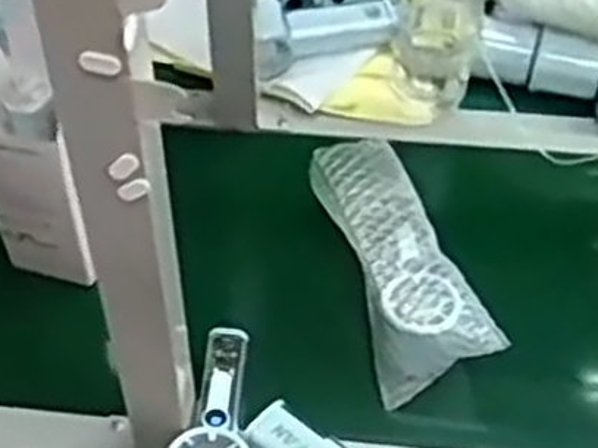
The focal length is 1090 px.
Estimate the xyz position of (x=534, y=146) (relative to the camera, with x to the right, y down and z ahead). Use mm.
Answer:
(206, -68, 975)

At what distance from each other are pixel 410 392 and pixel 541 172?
0.855 feet

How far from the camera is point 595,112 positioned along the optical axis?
3.209ft

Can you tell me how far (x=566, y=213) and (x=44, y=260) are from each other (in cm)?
45.0

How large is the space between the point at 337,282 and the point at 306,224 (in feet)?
0.21

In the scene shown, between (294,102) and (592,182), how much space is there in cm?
26.8

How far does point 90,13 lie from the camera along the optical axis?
0.45m

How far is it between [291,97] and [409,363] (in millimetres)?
302

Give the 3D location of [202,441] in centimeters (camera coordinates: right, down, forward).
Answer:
(-6.4, 14.4, 71.2)

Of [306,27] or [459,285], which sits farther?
[306,27]

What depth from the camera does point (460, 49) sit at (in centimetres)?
94.7

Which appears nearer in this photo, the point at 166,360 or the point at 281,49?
the point at 166,360

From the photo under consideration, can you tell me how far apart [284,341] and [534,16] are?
0.38 meters

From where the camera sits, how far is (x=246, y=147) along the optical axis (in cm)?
98.4

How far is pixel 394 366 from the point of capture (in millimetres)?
800

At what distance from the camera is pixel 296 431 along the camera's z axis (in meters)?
0.75

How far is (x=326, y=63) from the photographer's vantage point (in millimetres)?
1030

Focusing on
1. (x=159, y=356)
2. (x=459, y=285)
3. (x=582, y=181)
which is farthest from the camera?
(x=582, y=181)

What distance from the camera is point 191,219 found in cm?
105.8

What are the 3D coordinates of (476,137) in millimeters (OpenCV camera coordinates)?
(158, -77, 982)

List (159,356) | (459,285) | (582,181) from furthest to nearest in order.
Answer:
1. (582,181)
2. (459,285)
3. (159,356)

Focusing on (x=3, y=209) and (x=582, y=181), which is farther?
(x=582, y=181)

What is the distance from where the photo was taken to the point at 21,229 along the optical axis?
0.83 metres
